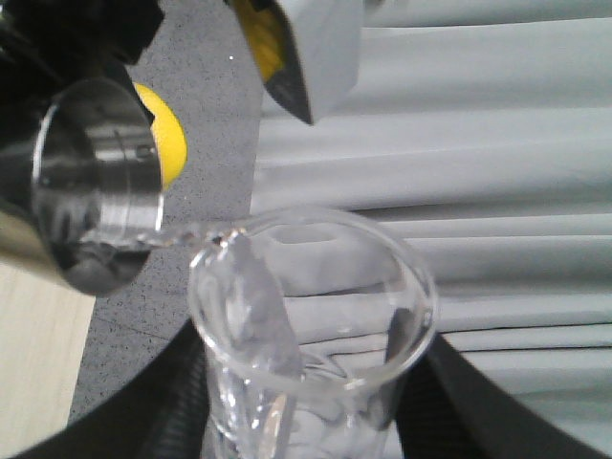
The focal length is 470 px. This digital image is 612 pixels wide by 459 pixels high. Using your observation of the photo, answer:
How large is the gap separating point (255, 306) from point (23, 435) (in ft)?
0.86

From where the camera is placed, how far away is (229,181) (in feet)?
2.18

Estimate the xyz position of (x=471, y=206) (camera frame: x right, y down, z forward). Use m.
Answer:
(0.237, -0.019, 0.687)

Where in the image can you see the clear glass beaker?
(306, 316)

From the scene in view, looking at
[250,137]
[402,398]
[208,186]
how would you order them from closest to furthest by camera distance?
1. [402,398]
2. [208,186]
3. [250,137]

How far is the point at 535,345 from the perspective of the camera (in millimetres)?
571

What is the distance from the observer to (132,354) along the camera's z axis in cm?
42.8

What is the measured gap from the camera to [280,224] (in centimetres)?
10.6

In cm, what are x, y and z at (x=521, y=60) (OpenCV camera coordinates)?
(32.7, -24.5, 72.9)

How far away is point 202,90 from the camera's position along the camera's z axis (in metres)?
0.58

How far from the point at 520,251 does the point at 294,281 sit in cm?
57.0

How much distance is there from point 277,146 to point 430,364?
2.363 ft

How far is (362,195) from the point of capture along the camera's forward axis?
70.4 cm

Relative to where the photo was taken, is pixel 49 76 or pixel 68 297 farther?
pixel 68 297

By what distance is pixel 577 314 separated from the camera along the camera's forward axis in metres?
0.57

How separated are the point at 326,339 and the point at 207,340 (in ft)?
0.14

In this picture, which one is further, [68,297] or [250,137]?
[250,137]

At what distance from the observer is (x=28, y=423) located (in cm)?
29.0
